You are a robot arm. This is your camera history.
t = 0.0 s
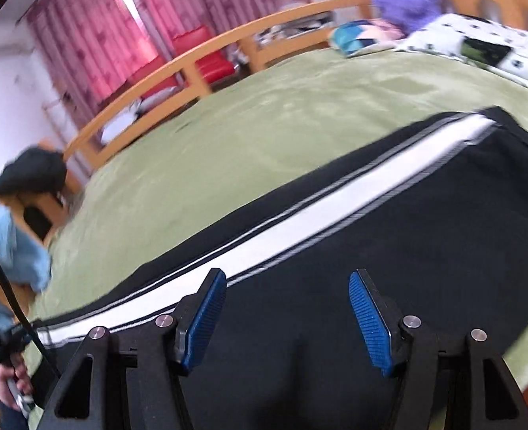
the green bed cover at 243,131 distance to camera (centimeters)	58.0
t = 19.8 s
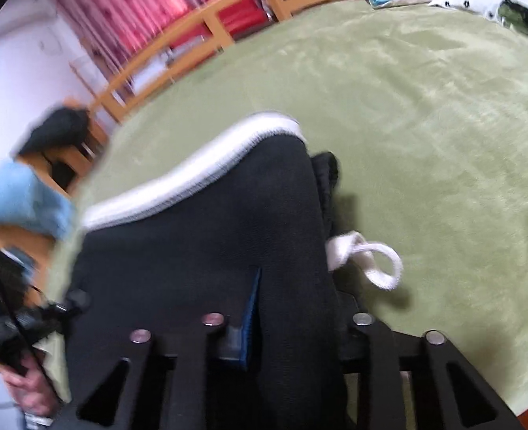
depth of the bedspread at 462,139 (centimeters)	17.6
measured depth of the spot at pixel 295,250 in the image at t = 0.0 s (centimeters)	24.3
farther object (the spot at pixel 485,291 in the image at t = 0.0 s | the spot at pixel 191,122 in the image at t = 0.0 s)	spot at pixel 191,122 in the image at t = 0.0 s
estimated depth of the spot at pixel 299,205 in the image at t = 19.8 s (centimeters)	13.4
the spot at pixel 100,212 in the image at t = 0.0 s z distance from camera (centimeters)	68.9
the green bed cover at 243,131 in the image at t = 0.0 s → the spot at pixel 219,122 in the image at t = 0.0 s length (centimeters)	17.8
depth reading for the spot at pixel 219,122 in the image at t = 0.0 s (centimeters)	71.3
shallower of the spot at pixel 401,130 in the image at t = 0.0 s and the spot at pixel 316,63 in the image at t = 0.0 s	spot at pixel 401,130 in the image at t = 0.0 s
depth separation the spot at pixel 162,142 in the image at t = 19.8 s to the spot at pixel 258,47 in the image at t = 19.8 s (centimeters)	12.6
